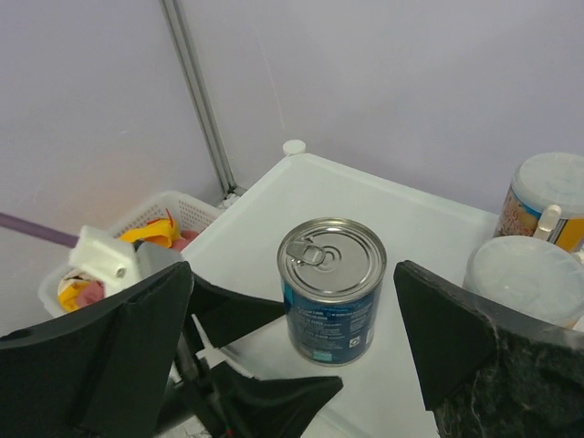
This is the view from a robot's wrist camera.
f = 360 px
Prompt: Is the blue-labelled steel can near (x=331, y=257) rightward of where the gripper currently is?
A) Yes
B) No
Response: A)

Prompt: how far do the fingers have to go forward to get to the blue-labelled steel can
A) 0.077m
B) 0.051m
Response: A)

